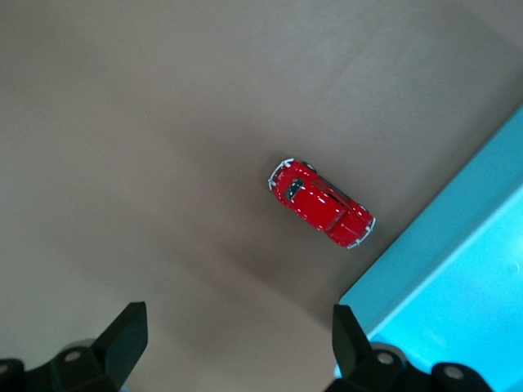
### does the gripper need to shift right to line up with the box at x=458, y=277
yes

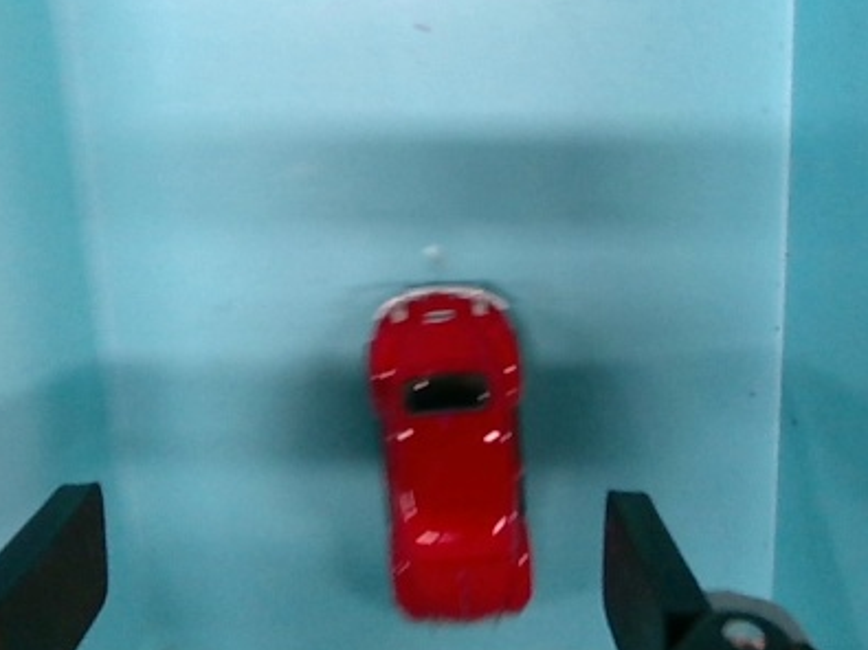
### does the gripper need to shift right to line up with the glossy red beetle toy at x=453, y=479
yes

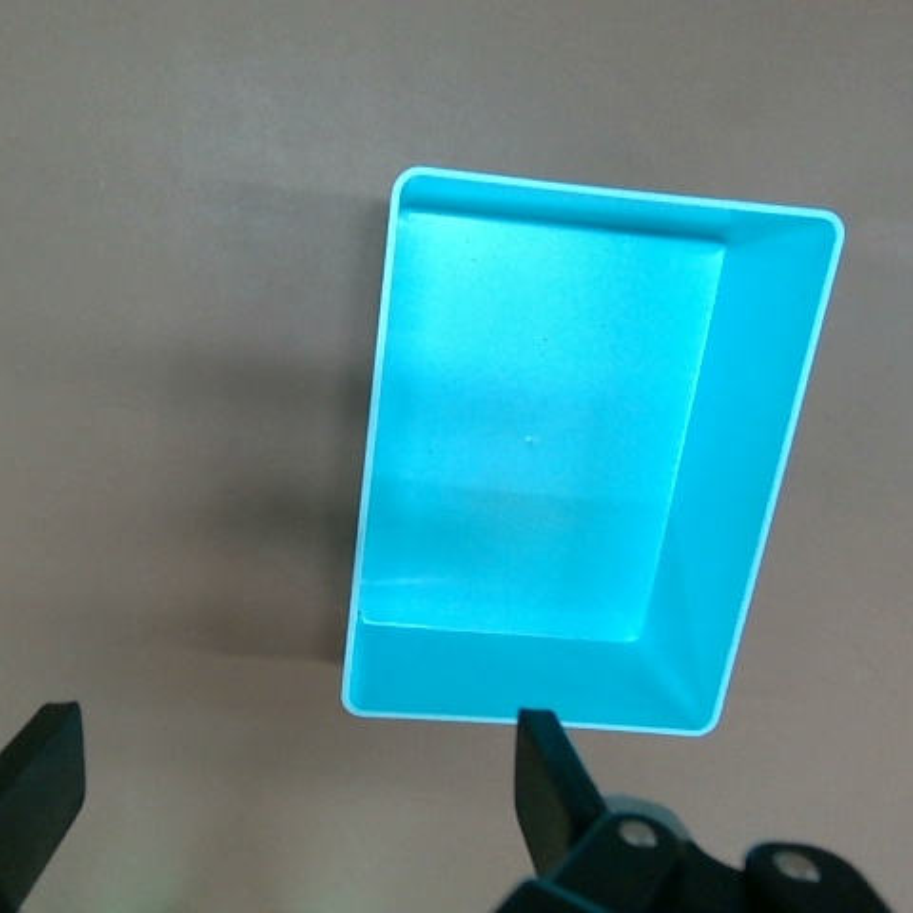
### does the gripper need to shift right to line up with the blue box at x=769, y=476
yes

